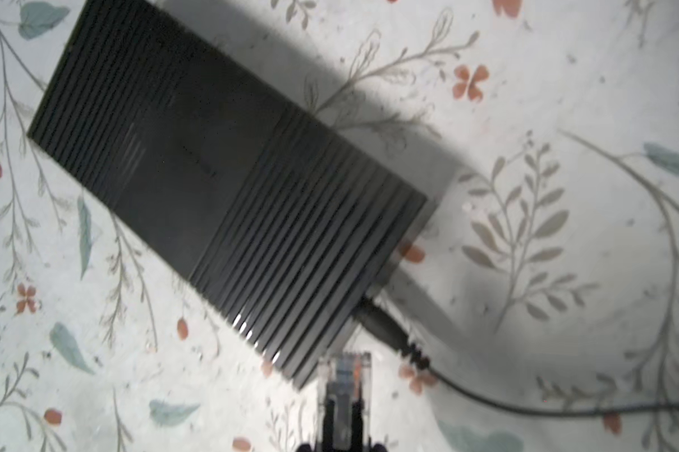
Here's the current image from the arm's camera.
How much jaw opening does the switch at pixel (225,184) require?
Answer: 6.4 cm
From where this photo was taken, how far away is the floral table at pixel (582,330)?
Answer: 11.5 cm
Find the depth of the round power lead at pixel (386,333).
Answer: 10.9 cm
